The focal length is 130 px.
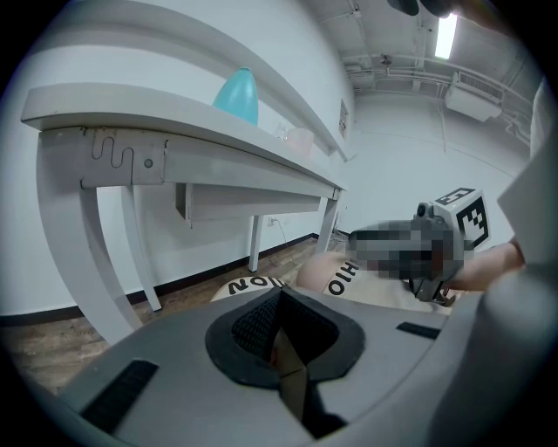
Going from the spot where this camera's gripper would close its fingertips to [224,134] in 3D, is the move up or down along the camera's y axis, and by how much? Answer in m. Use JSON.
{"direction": "up", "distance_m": 0.143}

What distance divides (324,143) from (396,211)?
178.2 cm

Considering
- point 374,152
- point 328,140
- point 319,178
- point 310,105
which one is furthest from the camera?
point 374,152

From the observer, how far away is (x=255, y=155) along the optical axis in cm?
18.3

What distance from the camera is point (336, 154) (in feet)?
6.557

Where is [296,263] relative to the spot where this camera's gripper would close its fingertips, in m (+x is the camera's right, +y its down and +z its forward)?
(0.178, 0.357, 1.233)

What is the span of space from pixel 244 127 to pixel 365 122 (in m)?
3.291

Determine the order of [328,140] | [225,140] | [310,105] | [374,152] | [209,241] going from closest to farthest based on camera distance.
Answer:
[225,140], [209,241], [310,105], [328,140], [374,152]

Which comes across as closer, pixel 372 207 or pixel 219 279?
pixel 219 279

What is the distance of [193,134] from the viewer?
0.343 ft

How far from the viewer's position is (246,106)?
0.504ft

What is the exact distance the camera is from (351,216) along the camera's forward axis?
96.67 inches

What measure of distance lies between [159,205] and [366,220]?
2906 mm

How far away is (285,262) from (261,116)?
4.269ft

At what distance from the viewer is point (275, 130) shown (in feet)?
3.070

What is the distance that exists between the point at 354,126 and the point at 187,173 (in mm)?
3320

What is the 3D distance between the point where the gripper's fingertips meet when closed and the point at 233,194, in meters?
0.178

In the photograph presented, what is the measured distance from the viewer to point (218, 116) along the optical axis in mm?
97

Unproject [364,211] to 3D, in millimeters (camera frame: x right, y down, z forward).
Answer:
(1671, -244, 2299)

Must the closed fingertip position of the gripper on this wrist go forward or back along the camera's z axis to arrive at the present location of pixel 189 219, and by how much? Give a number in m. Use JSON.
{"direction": "forward", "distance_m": 0.067}

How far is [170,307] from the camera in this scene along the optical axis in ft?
1.858

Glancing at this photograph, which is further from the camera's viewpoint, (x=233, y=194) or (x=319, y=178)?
(x=319, y=178)

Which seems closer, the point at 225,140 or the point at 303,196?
the point at 225,140

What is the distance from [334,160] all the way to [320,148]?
53.9 cm

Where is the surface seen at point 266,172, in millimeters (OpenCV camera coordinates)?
(-21, -87, 212)

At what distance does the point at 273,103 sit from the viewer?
82.5cm

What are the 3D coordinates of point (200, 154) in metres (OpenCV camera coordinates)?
(-0.088, -0.078, 0.124)
